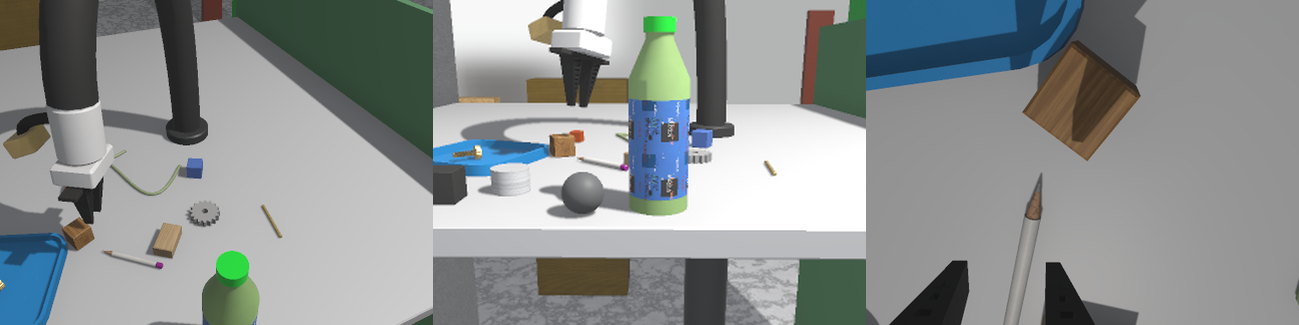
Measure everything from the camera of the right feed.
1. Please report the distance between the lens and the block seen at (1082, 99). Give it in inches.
5.5
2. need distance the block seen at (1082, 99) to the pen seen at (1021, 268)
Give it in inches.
3.8
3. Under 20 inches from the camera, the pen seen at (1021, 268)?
yes
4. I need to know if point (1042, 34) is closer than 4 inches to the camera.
no
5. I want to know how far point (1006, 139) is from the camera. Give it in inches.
7.0
